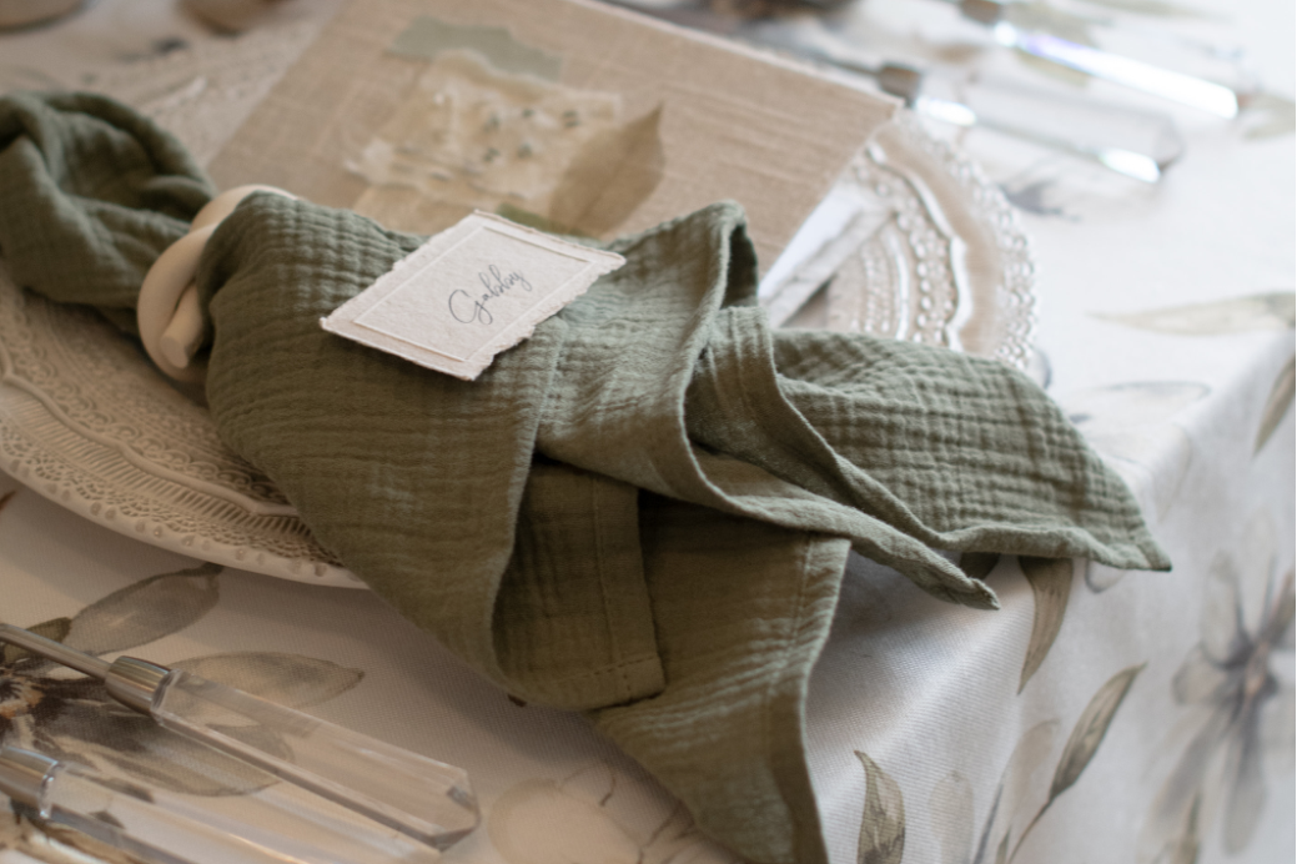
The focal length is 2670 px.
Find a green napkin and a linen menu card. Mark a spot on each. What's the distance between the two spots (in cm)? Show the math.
Green napkin: pixel (582, 452), depth ≈ 58.0 cm
Linen menu card: pixel (544, 112), depth ≈ 73.3 cm
Gap in the image plane ≈ 7.2 cm
Depth gap = 73.3 − 58.0 = 15.3 cm
Distance = √(gap in the image plane² + depth gap²) = √(7.2² + 15.3²) = 16.9 cm
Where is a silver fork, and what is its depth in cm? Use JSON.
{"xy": [132, 684], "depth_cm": 57.5}
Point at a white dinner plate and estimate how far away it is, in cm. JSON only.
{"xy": [175, 450], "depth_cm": 62.9}
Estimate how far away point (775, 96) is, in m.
0.72
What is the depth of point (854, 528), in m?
0.57
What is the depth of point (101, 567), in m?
0.62
